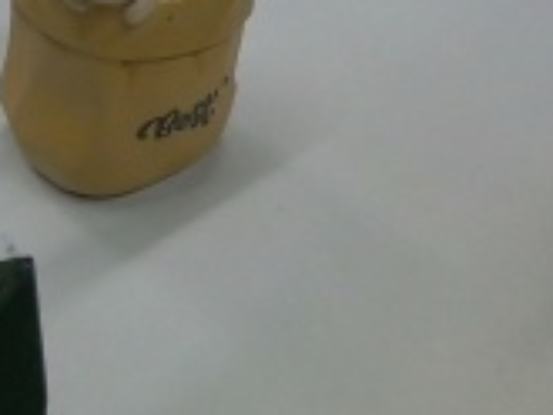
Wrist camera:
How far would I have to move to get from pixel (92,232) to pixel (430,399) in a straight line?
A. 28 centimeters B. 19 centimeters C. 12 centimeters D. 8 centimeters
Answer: C.
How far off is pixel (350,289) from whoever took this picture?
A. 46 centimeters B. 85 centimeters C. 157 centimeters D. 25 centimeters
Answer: D.
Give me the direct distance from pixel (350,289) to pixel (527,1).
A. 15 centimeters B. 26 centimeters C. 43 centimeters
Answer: B.
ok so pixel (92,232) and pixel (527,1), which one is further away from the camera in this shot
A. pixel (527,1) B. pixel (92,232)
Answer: A.
